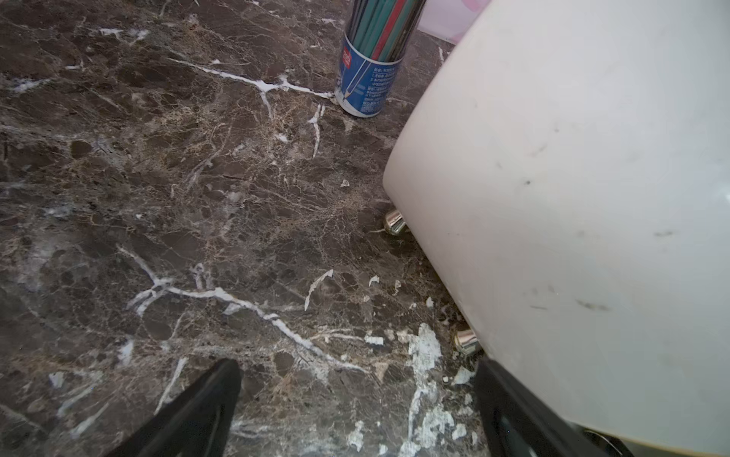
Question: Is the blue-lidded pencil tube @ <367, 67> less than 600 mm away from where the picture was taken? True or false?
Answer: True.

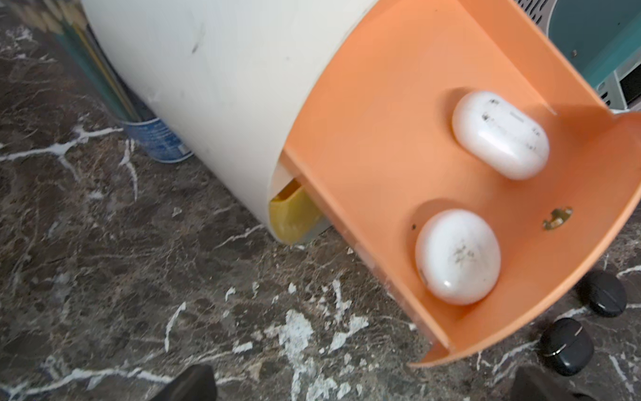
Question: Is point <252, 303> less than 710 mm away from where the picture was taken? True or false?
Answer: True.

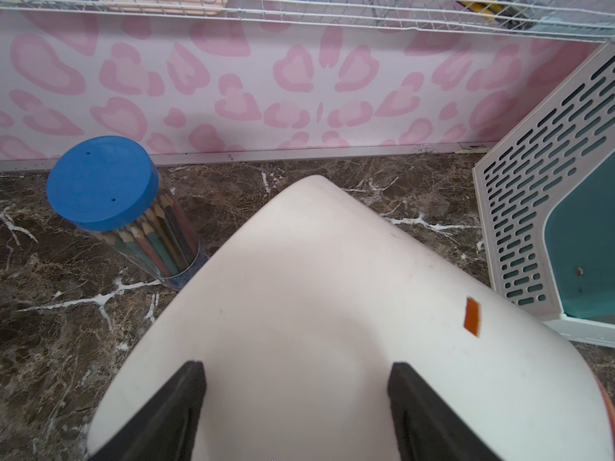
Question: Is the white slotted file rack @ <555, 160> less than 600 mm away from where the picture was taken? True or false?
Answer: True.

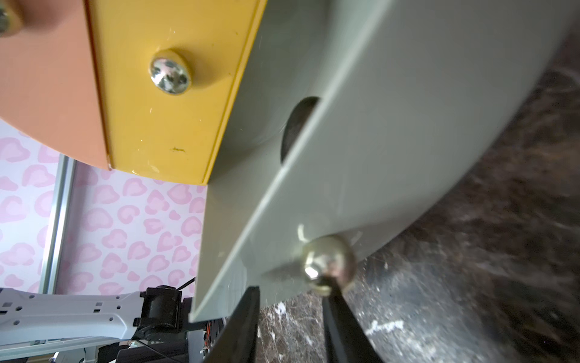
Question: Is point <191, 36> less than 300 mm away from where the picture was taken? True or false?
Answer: True.

